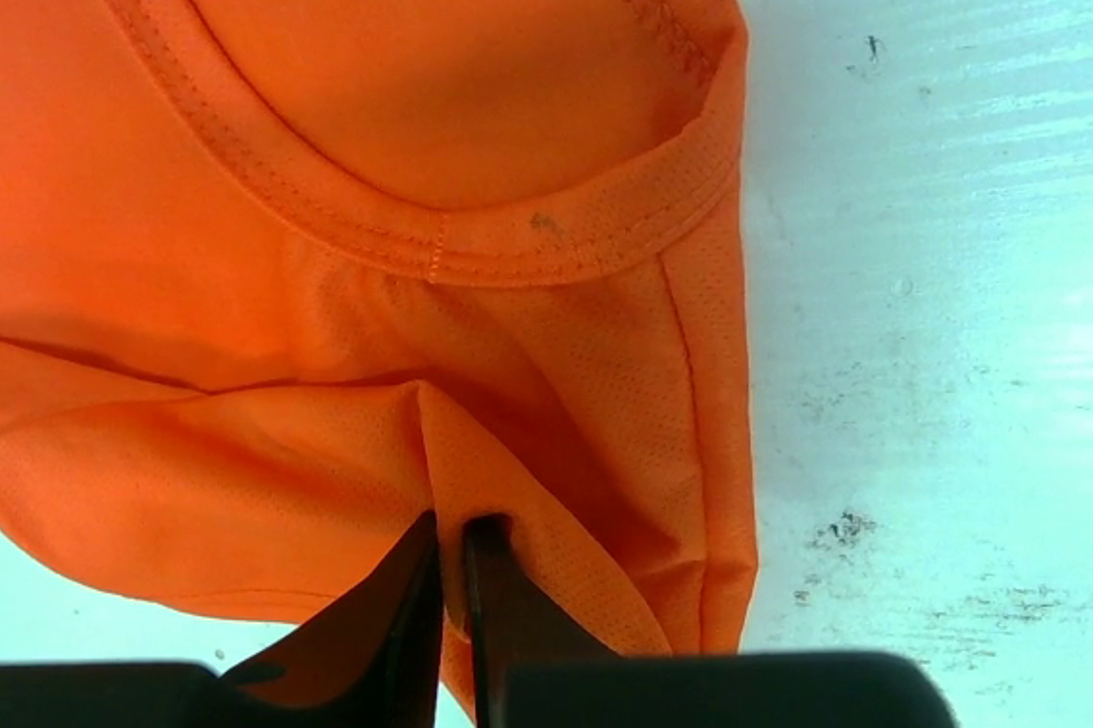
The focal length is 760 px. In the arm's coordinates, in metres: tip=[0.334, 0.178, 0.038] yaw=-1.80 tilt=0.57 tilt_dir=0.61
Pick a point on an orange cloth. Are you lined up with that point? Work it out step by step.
Orange cloth: pixel (266, 257)
Going straight down, the gripper lands at: (488, 486)
Error right in the image ≈ -0.047 m
Error up in the image ≈ 0.046 m
Image right, in the arm's axes = (cos(yaw), sin(yaw)) = (cos(-1.80), sin(-1.80)) = (-0.227, -0.974)
Image up, in the arm's axes = (-sin(yaw), cos(yaw)) = (0.974, -0.227)
Move = error right × image right + error up × image up = -0.047 × (-0.227, -0.974) + 0.046 × (0.974, -0.227) = (0.055, 0.035) m
New position = tip + move = (0.334, 0.178) + (0.055, 0.035) = (0.389, 0.213) m
Length of the move = √(0.055² + 0.035²) = 0.065 m
Lined up (within 0.02 m)? 0.065 ≥ 0.02, so no
